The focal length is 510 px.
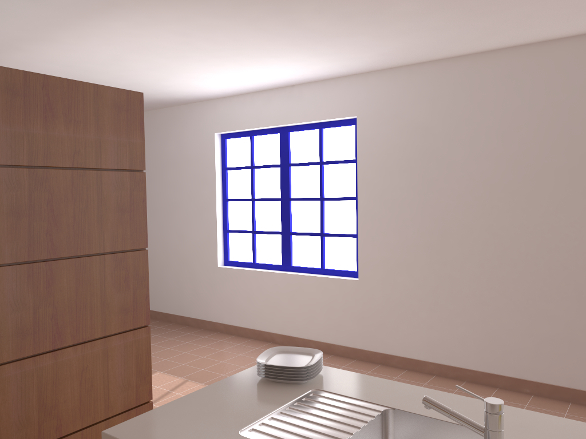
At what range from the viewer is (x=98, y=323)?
240cm

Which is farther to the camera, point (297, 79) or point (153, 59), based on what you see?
point (297, 79)

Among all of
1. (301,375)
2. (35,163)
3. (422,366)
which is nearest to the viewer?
(301,375)

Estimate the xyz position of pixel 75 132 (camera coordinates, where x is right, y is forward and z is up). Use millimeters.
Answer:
(-983, 2290, 394)

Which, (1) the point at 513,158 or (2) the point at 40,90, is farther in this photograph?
(1) the point at 513,158

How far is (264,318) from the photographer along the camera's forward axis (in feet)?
16.8

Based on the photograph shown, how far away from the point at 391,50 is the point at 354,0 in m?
1.03

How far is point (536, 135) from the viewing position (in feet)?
11.7

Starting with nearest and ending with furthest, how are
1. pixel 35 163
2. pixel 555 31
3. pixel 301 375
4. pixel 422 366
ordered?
pixel 301 375 < pixel 35 163 < pixel 555 31 < pixel 422 366

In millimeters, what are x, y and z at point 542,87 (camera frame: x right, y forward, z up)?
(1733, 3530, 921)

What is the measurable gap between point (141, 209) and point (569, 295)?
2.89 meters

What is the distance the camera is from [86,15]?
287cm

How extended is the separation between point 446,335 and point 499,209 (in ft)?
3.53

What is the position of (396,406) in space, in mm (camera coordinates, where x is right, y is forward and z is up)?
(324, 1584, -583)

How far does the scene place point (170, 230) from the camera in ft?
19.4

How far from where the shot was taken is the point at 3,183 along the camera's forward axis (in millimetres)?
2045

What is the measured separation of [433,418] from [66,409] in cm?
165

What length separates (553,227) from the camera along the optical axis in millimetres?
3530

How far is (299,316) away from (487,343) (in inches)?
68.8

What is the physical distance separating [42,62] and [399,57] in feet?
8.86

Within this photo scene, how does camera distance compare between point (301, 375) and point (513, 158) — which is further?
point (513, 158)

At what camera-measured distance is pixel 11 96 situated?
6.78 feet

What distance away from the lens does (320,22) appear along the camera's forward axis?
3045mm
